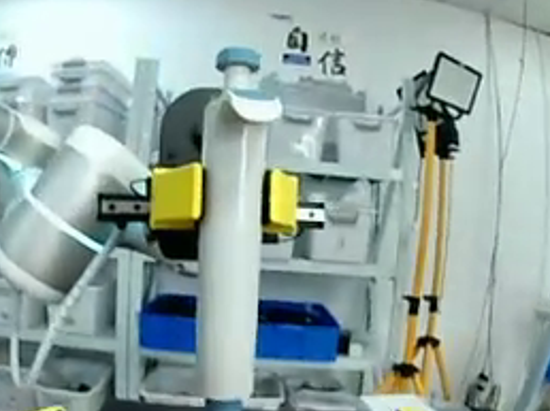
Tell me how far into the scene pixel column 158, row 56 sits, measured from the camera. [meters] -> 2.43 meters
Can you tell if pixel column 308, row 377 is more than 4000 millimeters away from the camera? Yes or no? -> No
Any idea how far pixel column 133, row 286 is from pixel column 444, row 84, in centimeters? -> 155 centimeters
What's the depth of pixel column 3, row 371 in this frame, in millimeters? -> 1750 millimeters
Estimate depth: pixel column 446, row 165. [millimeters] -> 2125 millimeters
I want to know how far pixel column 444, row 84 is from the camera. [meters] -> 1.70 meters
